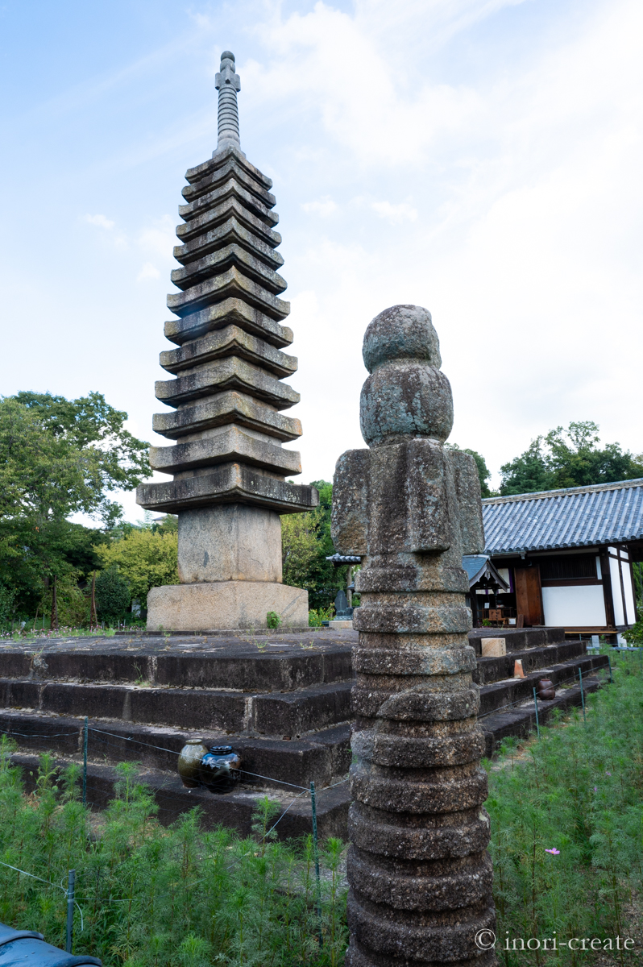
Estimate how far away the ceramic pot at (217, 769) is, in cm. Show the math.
Edge pixels: (220, 745), (220, 793)
Actual size ≈ 30.9 cm
Size in the image = 793 - 745 = 48 px
Focal length ≈ 570 px
Depth = focal length * actual size / size in the image = 570 * 30.9 / 48 = 366.9 cm
